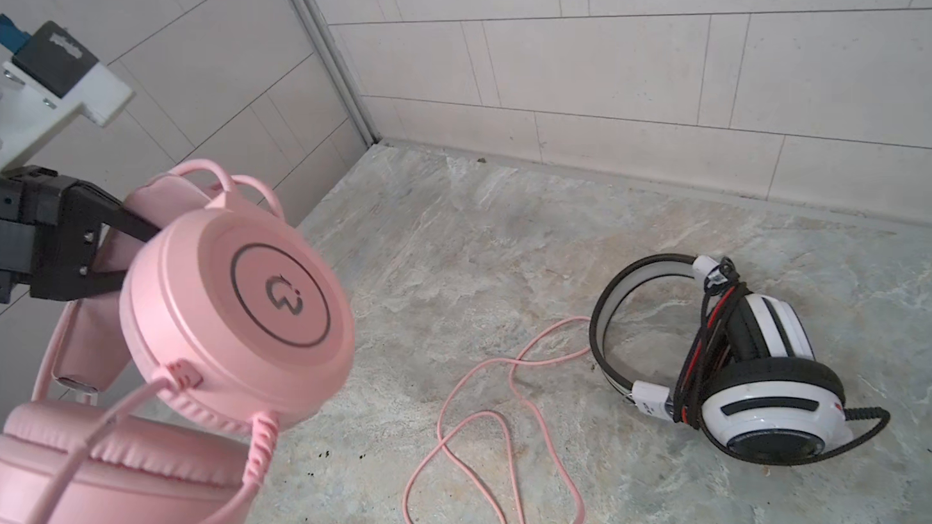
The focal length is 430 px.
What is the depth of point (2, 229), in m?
0.236
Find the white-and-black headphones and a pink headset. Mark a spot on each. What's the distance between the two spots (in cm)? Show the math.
White-and-black headphones: at (754, 390), depth ≈ 32.9 cm
Pink headset: at (101, 489), depth ≈ 16.2 cm
Gap in the image plane ≈ 34.7 cm
Depth gap = 32.9 - 16.2 = 16.7 cm
Distance = √(gap in the image plane² + depth gap²) = √(34.7² + 16.7²) = 38.5 cm
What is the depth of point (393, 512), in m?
0.449
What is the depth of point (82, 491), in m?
0.159
